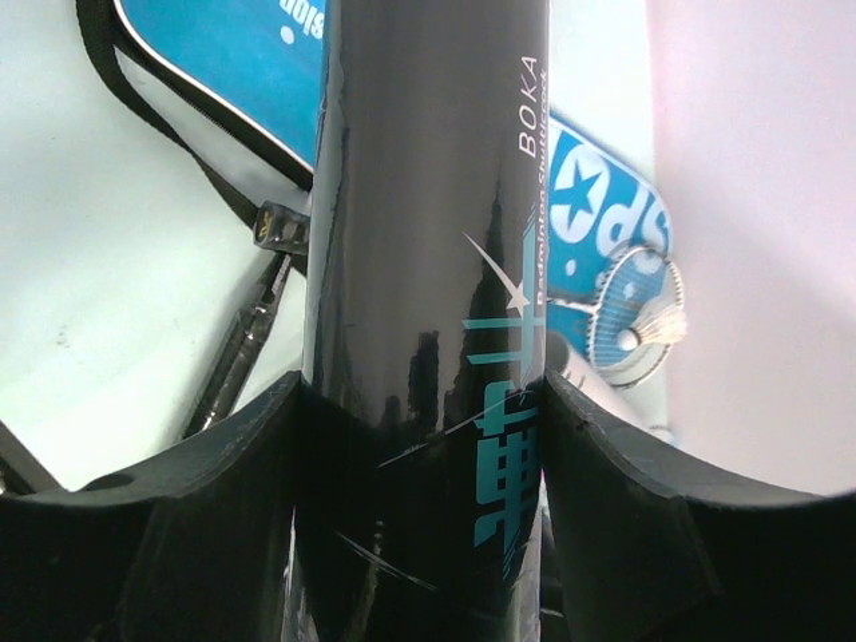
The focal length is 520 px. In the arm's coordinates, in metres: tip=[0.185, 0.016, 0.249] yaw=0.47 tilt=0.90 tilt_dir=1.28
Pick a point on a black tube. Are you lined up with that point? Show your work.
Black tube: pixel (417, 542)
Going straight down, the gripper lands at: (426, 387)
Error right in the picture ≈ -0.029 m
Error up in the picture ≈ -0.018 m
Picture right, in the arm's axes = (cos(yaw), sin(yaw)) = (cos(0.47), sin(0.47)) = (0.892, 0.453)
Picture up, in the arm's axes = (-sin(yaw), cos(yaw)) = (-0.453, 0.892)
Move = error right · picture right + error up · picture up = -0.029 · (0.892, 0.453) + (-0.018) · (-0.453, 0.892) = (-0.018, -0.029) m
Goal = tip + move = (0.185, 0.016) + (-0.018, -0.029) = (0.167, -0.013) m
Distance to move = √((-0.018)² + (-0.029)²) = 0.034 m
Lined up (within 0.02 m)? 0.034 ≥ 0.02, so no
